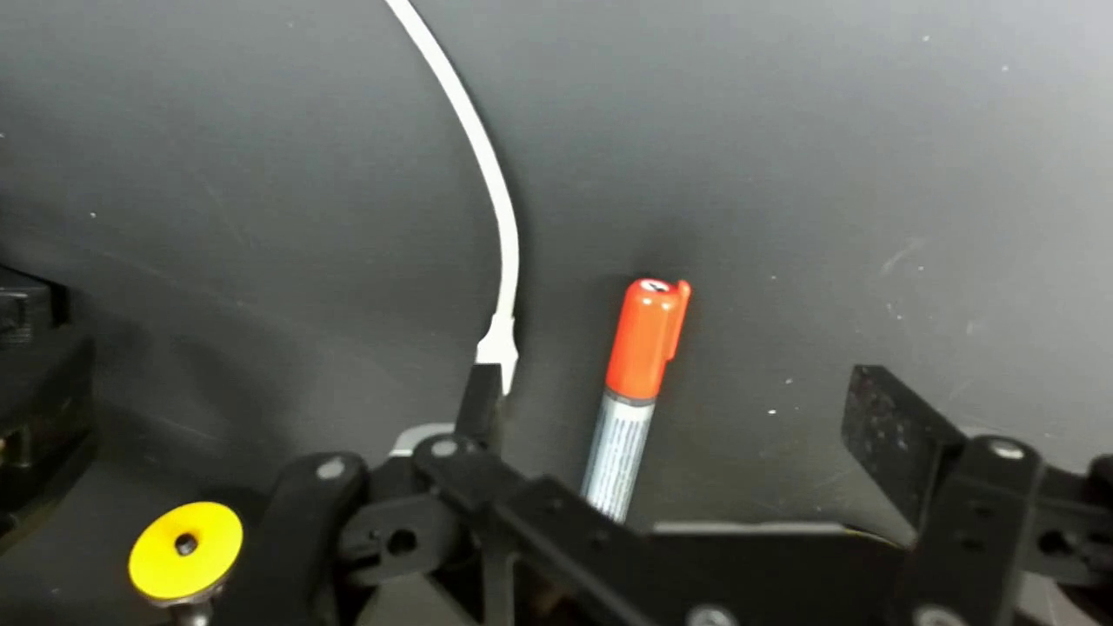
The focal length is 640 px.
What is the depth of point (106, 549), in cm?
26.3
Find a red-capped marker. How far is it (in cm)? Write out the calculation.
Location: (655, 307)
Endpoints: (606, 389), (655, 402)
Apparent size = √((655 − 606)² + (402 − 389)²) = 51 px
True size ≈ 1.7 cm
Distance = focal length × true size ÷ apparent size = 640 × 1.7 ÷ 51 = 21.3 cm
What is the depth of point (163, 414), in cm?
23.7
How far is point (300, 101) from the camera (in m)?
0.192
